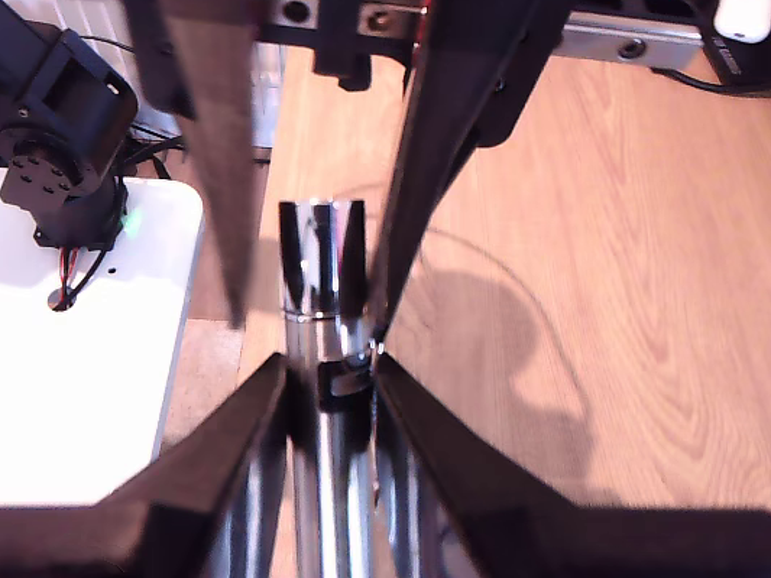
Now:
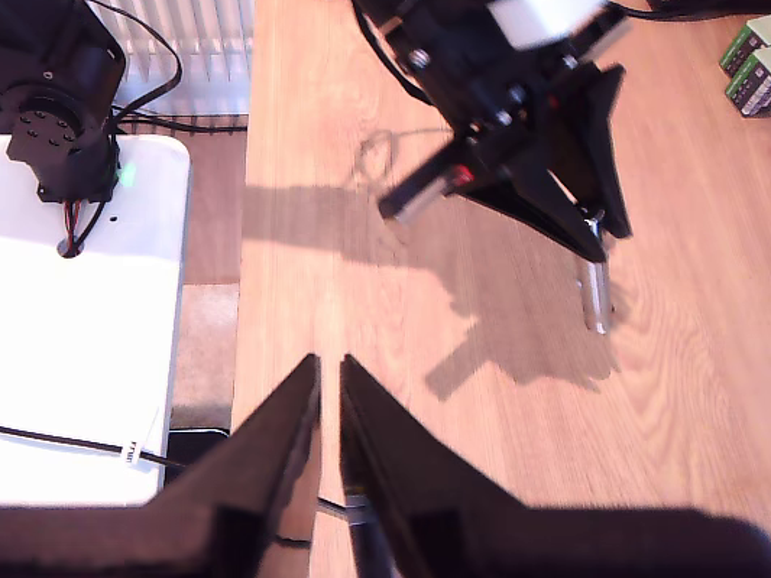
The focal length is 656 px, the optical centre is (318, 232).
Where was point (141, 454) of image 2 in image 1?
hidden
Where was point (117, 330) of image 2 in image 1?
[101, 398]
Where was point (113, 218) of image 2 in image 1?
[112, 270]
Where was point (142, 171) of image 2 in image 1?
[149, 219]
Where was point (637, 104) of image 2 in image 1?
[699, 187]
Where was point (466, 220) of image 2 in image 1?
[499, 305]
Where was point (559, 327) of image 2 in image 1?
[599, 441]
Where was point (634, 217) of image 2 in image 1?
[691, 317]
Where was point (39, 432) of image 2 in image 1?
hidden
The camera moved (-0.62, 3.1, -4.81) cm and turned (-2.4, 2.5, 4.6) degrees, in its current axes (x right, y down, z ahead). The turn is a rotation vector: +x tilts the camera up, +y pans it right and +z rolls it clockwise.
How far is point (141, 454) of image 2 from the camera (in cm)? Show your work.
Match in image 1: hidden, so can't triangulate
Estimated depth ~ 42.4 cm
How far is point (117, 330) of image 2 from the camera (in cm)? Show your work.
Match in image 1: (101, 398)
Lens distortion: small
Corrected for the turn = (101, 398) rotated by (2.4, -2.5, -4.6) degrees = (84, 389)
Disparity in y = 389 - 330 = 59 px
Pixels from centre = 389 - 232 = 157 px
Depth = (focal length * move down - pixels from centre * move ahead) / disparity = (656 * 3.1 - 157 * (-4.81)) / 59 = (2033.6 - (-755.17)) / 59 = 2788.77 / 59 = 47.3 cm
